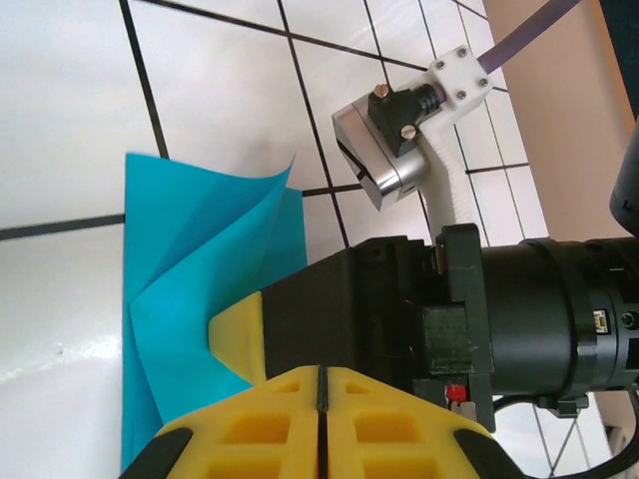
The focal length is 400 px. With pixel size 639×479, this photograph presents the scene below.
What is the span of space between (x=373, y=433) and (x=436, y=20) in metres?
0.440

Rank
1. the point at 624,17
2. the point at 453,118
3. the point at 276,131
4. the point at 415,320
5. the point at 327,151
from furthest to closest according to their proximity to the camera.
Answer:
the point at 624,17 > the point at 327,151 > the point at 276,131 > the point at 453,118 > the point at 415,320

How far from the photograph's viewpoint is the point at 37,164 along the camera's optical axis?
0.452ft

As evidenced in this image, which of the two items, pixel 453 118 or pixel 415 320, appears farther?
pixel 453 118

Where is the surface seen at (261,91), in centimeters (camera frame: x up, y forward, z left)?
(8.3, 21.7, 3.1)

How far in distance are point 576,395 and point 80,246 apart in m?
0.183

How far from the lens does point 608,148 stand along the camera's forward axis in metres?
0.511

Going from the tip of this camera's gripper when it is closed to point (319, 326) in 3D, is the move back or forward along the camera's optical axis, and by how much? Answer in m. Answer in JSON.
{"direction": "forward", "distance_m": 0.043}

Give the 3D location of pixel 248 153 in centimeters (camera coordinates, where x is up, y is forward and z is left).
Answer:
(4.5, 20.3, 3.6)

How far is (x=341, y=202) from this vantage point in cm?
24.5

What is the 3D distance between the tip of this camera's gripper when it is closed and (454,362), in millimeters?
39

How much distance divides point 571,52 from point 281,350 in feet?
1.963

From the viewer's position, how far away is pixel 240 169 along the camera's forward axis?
0.198 m

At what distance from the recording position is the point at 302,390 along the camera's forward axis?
0.078 m

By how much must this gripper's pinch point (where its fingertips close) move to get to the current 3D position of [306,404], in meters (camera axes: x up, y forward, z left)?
(0.004, -0.021, 0.004)

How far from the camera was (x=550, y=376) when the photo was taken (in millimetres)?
129

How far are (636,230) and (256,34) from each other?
0.204 m

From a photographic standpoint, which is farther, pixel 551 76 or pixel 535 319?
pixel 551 76

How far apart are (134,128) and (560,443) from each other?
19.04 inches

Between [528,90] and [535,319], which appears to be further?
[528,90]

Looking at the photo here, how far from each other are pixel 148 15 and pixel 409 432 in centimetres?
19.9

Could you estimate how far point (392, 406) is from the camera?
0.236 ft

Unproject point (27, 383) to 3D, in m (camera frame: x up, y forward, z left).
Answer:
(-0.045, 0.124, 0.092)

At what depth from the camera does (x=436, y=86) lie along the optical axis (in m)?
0.144

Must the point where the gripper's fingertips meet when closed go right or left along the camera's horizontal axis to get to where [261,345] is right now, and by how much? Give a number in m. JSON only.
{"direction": "left", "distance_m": 0.022}

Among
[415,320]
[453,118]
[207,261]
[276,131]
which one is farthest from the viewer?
[276,131]

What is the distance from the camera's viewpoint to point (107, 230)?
0.490 feet
